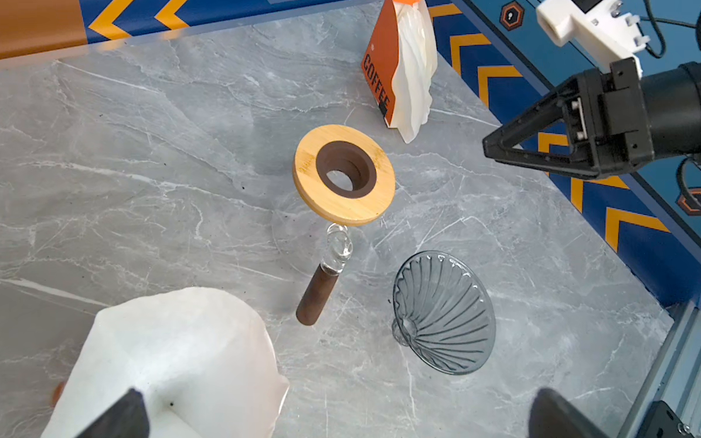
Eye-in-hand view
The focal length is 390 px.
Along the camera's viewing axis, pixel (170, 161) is 441 millimeters out.
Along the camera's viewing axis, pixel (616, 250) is 712 millimeters out.
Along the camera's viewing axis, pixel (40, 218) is 368 millimeters out.
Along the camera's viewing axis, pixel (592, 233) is 648 millimeters out.
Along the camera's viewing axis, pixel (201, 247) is 411 millimeters out.
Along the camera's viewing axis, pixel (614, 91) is 258 millimeters out.
